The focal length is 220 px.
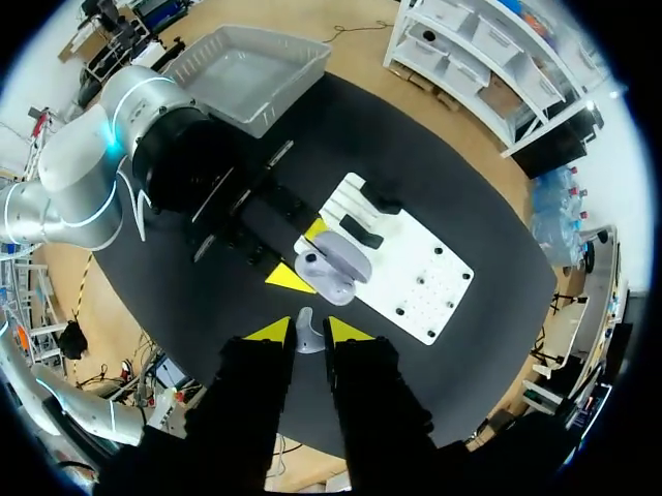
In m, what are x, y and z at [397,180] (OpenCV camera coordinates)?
(0.137, -0.105, 0.349)

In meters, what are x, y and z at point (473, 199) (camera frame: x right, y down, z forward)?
(0.306, -0.082, 0.347)

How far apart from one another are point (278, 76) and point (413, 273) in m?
0.48

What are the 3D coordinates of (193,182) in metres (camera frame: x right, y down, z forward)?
(-0.082, -0.039, 0.125)

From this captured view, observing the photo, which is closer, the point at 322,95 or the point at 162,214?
the point at 162,214

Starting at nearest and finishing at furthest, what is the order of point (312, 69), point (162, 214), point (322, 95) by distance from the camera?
point (312, 69) < point (162, 214) < point (322, 95)

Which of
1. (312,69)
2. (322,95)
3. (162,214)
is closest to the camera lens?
(312,69)

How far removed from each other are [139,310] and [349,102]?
1.970 ft

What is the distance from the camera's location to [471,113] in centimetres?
117.9

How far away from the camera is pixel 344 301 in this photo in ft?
0.49

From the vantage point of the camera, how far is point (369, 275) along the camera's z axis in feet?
0.48

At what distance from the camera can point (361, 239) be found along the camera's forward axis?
317mm

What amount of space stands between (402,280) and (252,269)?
9.46 inches

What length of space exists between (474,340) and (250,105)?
2.146ft

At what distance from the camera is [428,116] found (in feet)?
3.87

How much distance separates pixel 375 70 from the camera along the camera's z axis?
1.22 meters

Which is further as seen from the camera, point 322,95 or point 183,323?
point 322,95

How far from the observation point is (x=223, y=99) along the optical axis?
36.7 cm

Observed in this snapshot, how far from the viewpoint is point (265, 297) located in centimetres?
33.3

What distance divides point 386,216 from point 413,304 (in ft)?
0.50

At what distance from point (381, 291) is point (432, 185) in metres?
0.21

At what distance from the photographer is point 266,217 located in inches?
13.49
